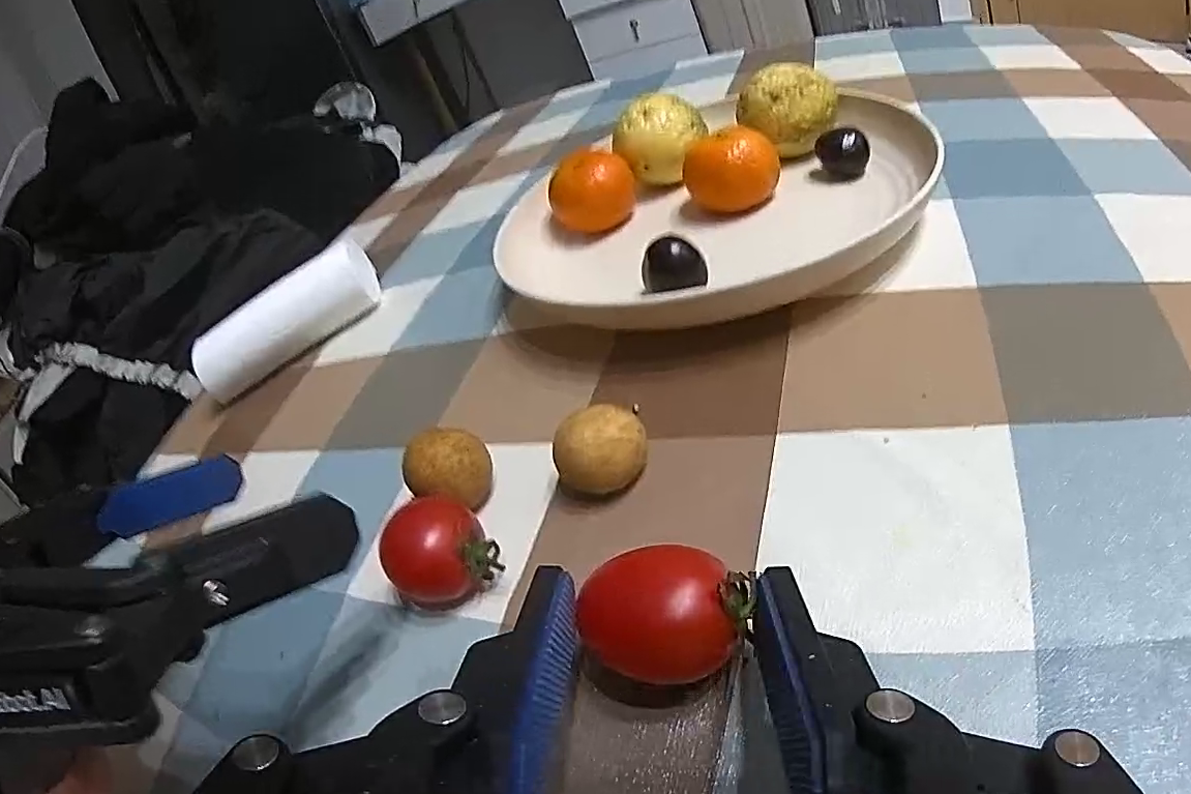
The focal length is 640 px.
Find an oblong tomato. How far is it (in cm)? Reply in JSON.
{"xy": [663, 612], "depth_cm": 11.7}
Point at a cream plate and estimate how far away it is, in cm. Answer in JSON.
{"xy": [548, 270], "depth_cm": 27.8}
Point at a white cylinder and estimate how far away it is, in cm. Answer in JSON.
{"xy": [330, 289], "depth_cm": 32.1}
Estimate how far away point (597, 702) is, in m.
0.141
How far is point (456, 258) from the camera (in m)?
0.358
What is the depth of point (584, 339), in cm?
25.5
